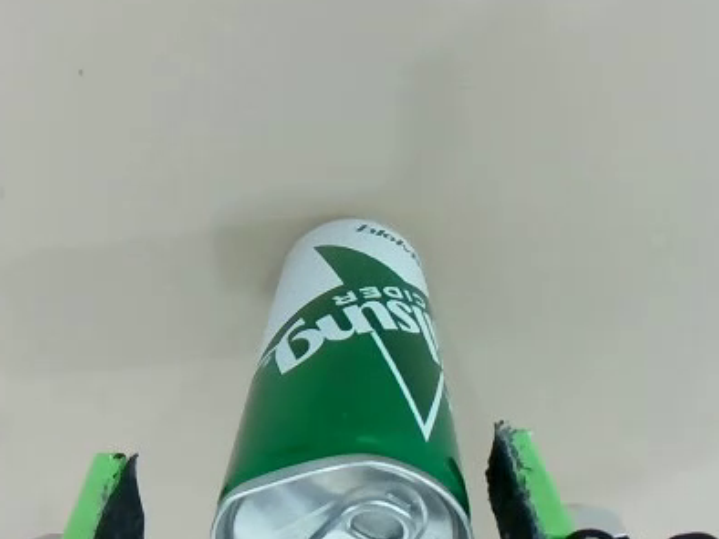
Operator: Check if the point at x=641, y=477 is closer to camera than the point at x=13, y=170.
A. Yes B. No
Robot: B
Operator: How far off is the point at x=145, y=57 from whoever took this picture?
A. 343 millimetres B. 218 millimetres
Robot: B
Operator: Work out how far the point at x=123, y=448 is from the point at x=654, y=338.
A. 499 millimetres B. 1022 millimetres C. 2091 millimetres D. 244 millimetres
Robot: D
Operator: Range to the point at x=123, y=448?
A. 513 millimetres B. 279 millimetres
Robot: B
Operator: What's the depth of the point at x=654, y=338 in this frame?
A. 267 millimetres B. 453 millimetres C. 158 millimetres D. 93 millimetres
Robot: A
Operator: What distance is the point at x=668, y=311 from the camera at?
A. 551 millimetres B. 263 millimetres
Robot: B
